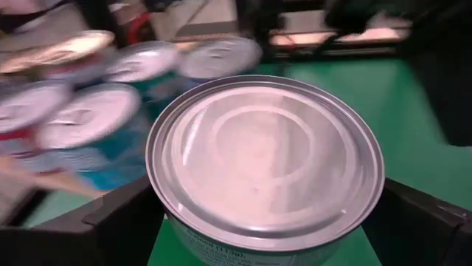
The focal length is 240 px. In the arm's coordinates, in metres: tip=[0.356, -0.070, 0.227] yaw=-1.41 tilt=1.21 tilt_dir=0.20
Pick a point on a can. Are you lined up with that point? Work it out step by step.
Can: at (264, 162)
Spot straight below the gripper: (260, 177)
Offset right in the picture ≈ 0.002 m
Offset up in the picture ≈ -0.011 m (measured in the arm's xy plane; from this camera angle, the point appears above the landing spot)
Picture right, in the arm's axes = (cos(yaw), sin(yaw)) = (cos(-1.41), sin(-1.41)) = (0.160, -0.987)
Picture up, in the arm's axes = (-sin(yaw), cos(yaw)) = (0.987, 0.160)
Move = offset right × picture right + offset up × picture up = 0.002 × (0.160, -0.987) + (-0.011) × (0.987, 0.160) = (-0.011, -0.004) m
New position = tip + move = (0.356, -0.070) + (-0.011, -0.004) = (0.345, -0.074) m
Distance to move = √((-0.011)² + (-0.004)²) = 0.012 m
Lined up (within 0.02 m)? 0.012 < 0.02, so yes
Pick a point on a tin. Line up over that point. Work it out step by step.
Tin: at (28, 106)
Spot straight below the gripper: (260, 177)
Offset right in the picture ≈ -0.225 m
Offset up in the picture ≈ 0.127 m
Picture right, in the arm's axes = (cos(yaw), sin(yaw)) = (cos(-1.41), sin(-1.41)) = (0.160, -0.987)
Picture up, in the arm's axes = (-sin(yaw), cos(yaw)) = (0.987, 0.160)
Move = offset right × picture right + offset up × picture up = -0.225 × (0.160, -0.987) + 0.127 × (0.987, 0.160) = (0.089, 0.242) m
New position = tip + move = (0.356, -0.070) + (0.089, 0.242) = (0.445, 0.172) m
Distance to move = √(0.089² + 0.242²) = 0.258 m
Lined up before the move (within 0.02 m)? 0.258 ≥ 0.02, so no
